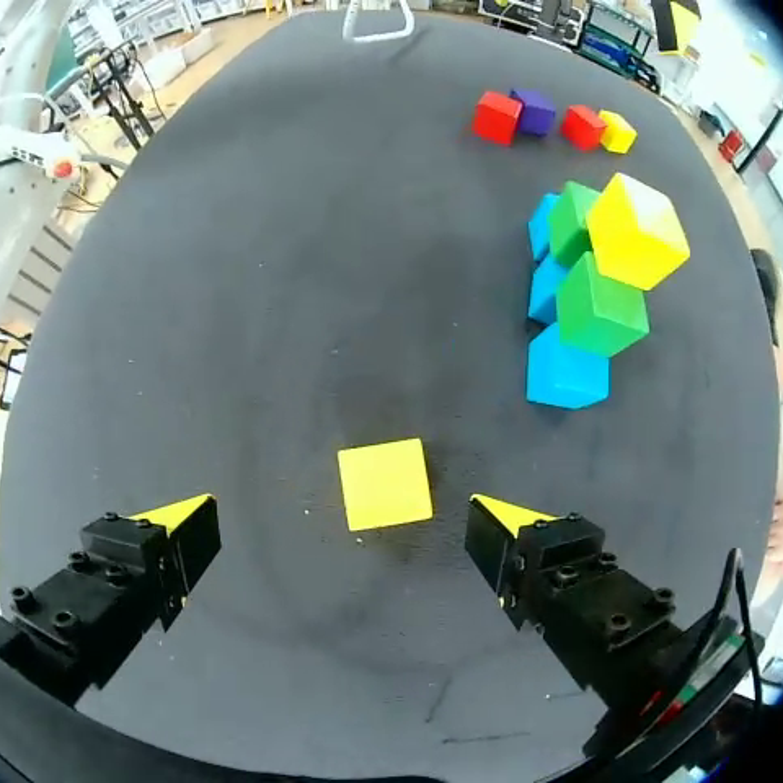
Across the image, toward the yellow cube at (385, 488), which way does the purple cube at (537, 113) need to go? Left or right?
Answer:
Left
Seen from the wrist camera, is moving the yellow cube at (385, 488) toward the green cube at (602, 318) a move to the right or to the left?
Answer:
Right
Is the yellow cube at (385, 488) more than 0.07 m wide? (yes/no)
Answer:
No
